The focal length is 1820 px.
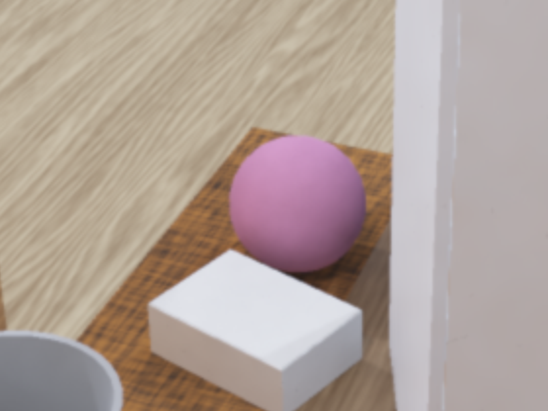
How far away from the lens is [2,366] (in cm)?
72.1

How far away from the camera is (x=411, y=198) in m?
0.696

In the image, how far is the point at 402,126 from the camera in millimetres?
738

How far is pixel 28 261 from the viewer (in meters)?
2.400

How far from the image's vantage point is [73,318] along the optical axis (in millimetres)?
2292

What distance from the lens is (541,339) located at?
62.4 centimetres

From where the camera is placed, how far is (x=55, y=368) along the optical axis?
2.355 ft
